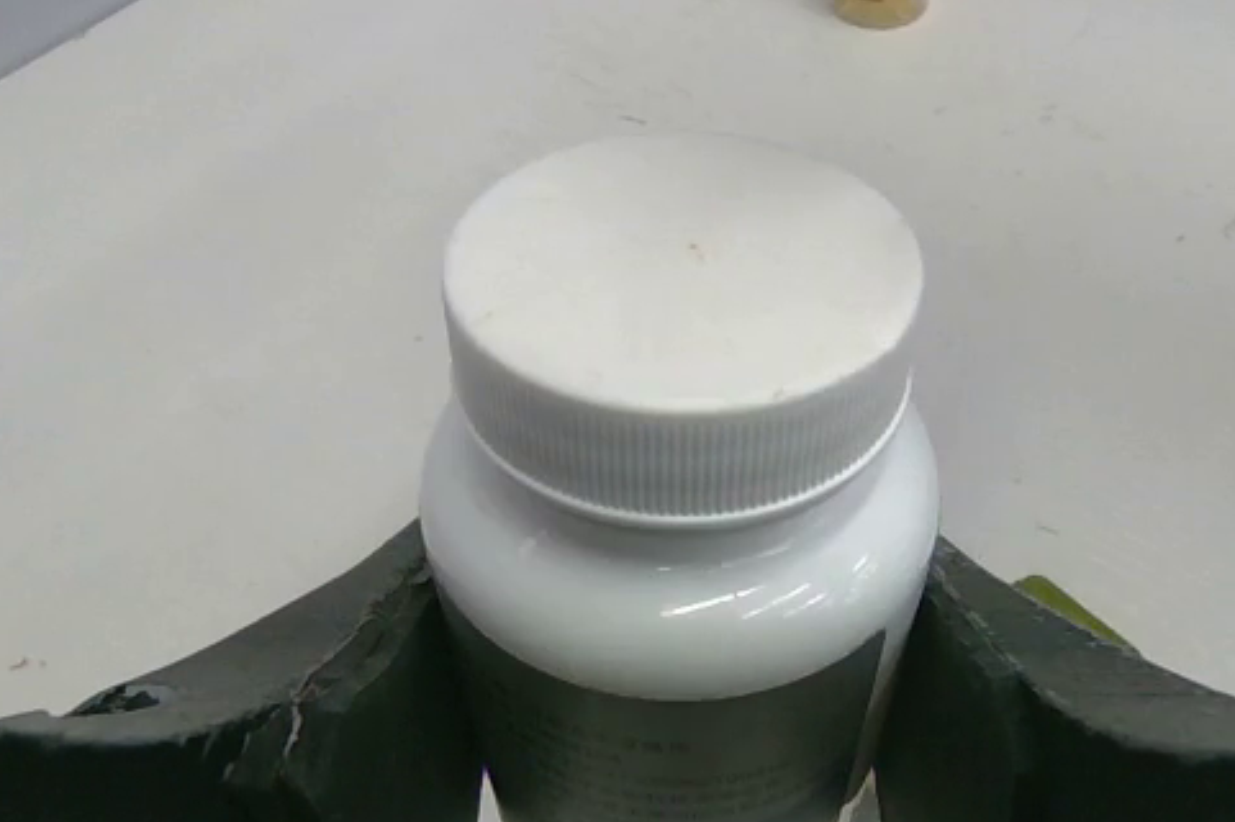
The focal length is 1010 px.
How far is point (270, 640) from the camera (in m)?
0.089
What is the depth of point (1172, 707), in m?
0.072
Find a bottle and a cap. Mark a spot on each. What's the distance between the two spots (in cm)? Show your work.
Bottle: at (676, 504), depth ≈ 7.5 cm
Cap: at (684, 306), depth ≈ 7.5 cm
Gap in the image plane ≈ 1.5 cm
Depth gap = 7.5 - 7.5 = 0.0 cm
Straight-line distance = sqrt(gap in the image plane^2 + depth gap^2) = sqrt(1.5^2 + 0.0^2) = 1.5 cm
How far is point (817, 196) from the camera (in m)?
0.087
